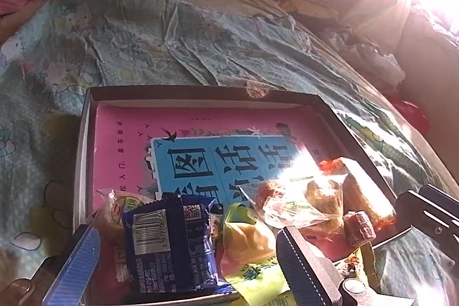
Query: How wide is the blue snack packet where the fingers would close on it?
Result: 5 cm
Query: Guess how far the blue snack packet is from the lens.
Result: 16 cm
